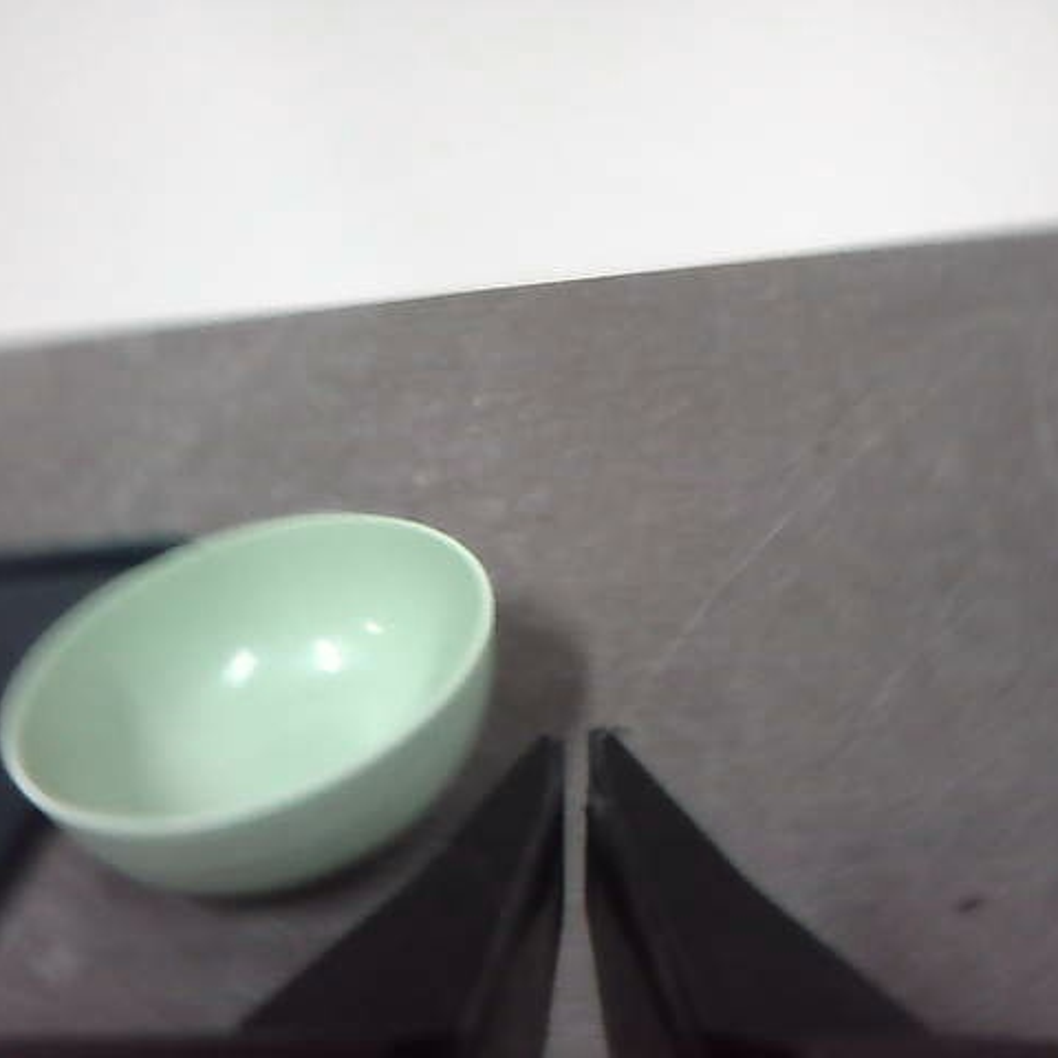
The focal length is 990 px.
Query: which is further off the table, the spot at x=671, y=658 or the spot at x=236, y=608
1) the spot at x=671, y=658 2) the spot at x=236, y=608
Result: 2)
